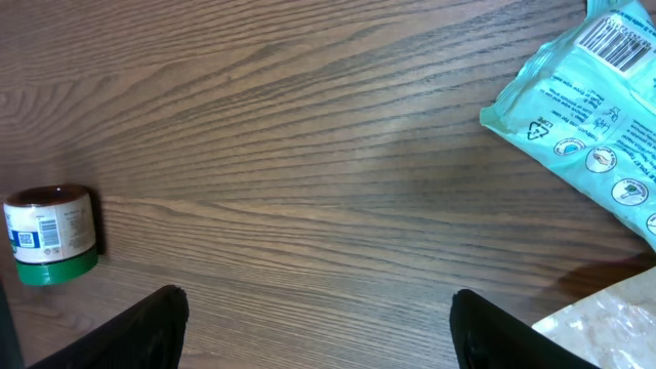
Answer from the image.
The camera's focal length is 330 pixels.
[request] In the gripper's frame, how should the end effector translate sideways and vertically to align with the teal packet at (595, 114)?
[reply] 125 mm to the right, then 37 mm up
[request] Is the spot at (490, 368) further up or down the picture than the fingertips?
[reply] down
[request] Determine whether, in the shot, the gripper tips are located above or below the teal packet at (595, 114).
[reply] below
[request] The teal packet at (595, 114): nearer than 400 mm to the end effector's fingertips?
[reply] yes
